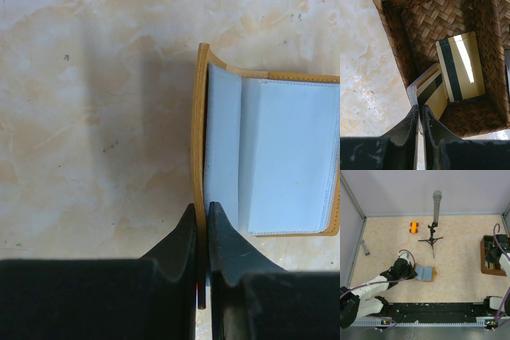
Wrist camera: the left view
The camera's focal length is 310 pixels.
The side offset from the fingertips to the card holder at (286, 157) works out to two inches right.
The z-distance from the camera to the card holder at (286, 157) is seven inches.
